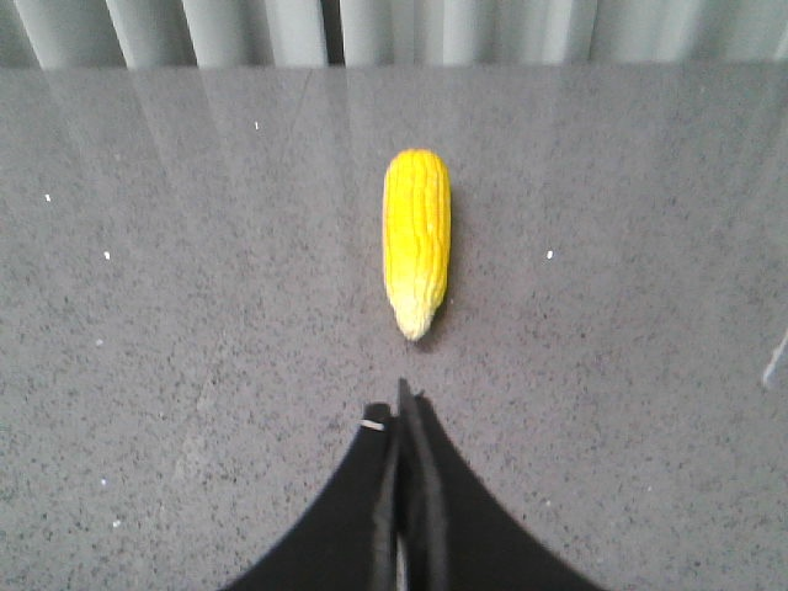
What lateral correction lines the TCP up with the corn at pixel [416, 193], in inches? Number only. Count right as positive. 0.5
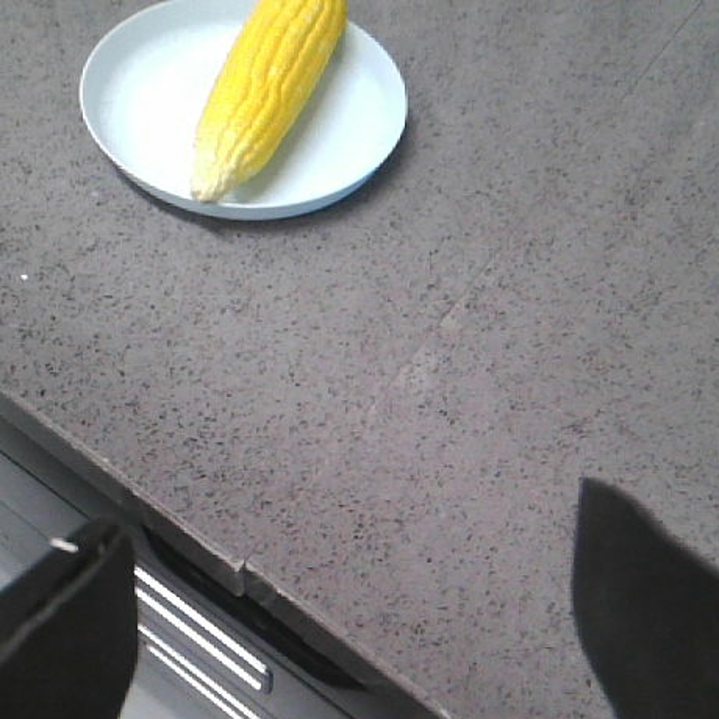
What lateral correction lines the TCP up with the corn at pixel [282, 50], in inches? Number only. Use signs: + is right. -1.6
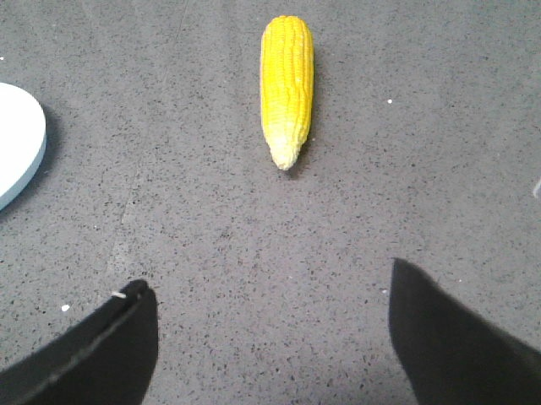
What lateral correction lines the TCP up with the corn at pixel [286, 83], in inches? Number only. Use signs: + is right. 0.4
